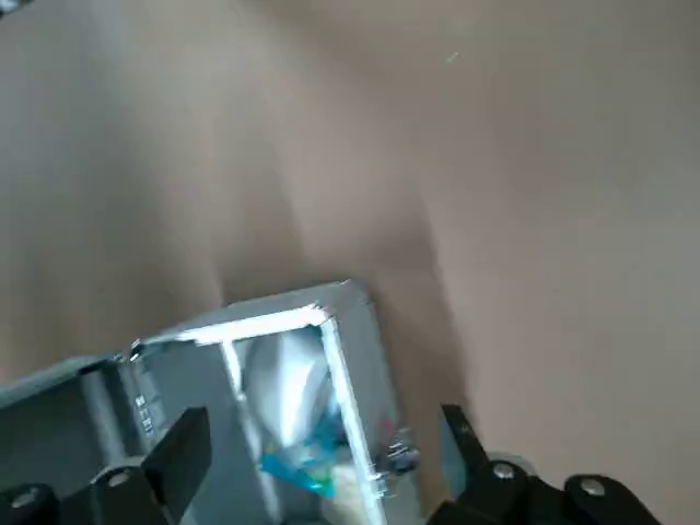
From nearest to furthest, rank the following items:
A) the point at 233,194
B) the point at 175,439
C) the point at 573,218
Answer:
1. the point at 175,439
2. the point at 573,218
3. the point at 233,194

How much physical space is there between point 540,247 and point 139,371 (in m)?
0.339

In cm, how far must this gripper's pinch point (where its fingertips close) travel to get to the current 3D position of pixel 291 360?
22.8

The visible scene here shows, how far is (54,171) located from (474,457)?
514mm

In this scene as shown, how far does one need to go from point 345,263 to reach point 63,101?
341 millimetres

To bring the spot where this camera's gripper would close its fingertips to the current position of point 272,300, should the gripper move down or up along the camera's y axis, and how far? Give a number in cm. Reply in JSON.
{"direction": "up", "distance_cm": 2.3}

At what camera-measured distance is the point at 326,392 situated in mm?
376

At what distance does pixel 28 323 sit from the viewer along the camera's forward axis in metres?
0.490

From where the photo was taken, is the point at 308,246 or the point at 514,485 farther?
the point at 308,246

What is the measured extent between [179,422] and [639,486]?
0.402 metres

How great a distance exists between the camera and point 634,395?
34.9 cm

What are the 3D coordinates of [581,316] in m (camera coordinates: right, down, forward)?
(0.191, 0.043, 0.350)

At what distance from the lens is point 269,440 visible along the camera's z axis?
40.1 cm

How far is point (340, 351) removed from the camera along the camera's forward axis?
0.284 metres

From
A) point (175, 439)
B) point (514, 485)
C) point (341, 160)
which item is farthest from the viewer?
point (341, 160)

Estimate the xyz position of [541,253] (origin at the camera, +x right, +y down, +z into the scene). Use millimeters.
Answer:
(158, -9, 350)

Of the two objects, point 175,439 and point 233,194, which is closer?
point 175,439

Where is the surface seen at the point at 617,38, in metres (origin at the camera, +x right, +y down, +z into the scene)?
(0.200, -0.169, 0.315)

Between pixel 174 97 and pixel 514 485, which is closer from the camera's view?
pixel 514 485

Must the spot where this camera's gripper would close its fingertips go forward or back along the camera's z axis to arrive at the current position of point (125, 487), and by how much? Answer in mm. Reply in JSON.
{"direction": "back", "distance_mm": 61}

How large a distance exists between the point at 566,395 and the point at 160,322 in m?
0.400

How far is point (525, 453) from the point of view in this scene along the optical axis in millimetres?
377

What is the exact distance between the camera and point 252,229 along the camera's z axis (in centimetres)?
40.7

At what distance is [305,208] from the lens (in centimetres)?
39.2

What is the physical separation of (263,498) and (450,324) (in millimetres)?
269

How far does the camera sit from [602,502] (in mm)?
87

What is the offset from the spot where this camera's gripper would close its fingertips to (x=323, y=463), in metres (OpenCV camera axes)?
(-0.017, 0.125, 0.225)
